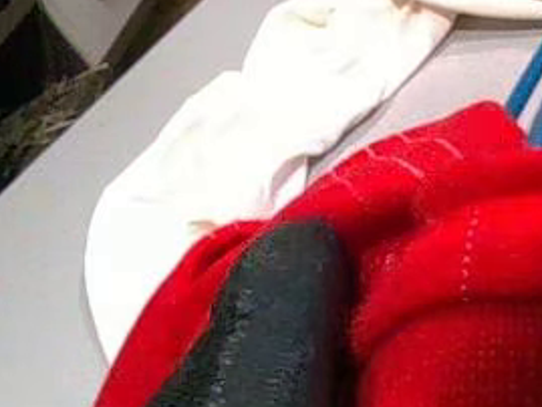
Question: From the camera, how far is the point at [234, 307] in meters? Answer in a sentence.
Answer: The range from the camera to the point at [234, 307] is 0.069 meters.

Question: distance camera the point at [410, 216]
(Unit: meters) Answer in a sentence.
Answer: Judging by eye, the point at [410, 216] is 0.081 meters from the camera.

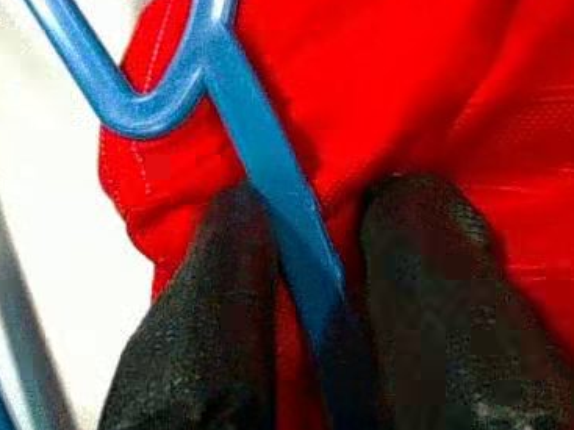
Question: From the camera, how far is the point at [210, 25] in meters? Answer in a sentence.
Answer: The range from the camera to the point at [210, 25] is 0.099 meters.

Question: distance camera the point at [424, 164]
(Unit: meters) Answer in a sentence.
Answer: Judging by eye, the point at [424, 164] is 0.096 meters from the camera.

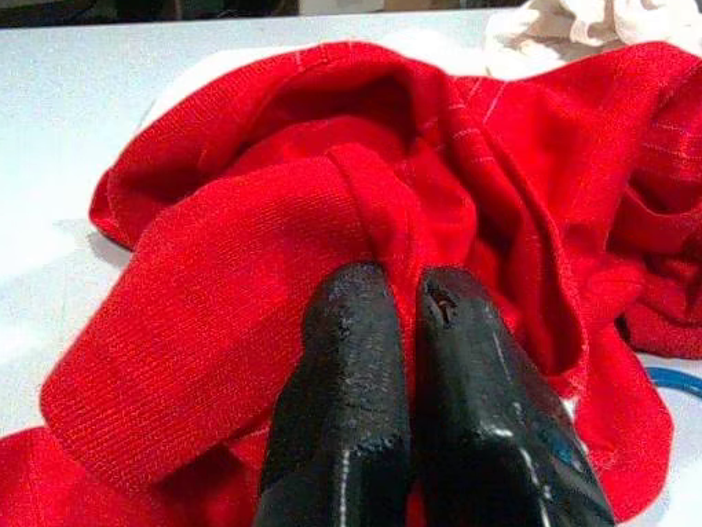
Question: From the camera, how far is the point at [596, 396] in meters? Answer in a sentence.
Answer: The range from the camera to the point at [596, 396] is 0.166 meters.

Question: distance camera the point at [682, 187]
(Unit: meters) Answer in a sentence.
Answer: Judging by eye, the point at [682, 187] is 0.180 meters from the camera.

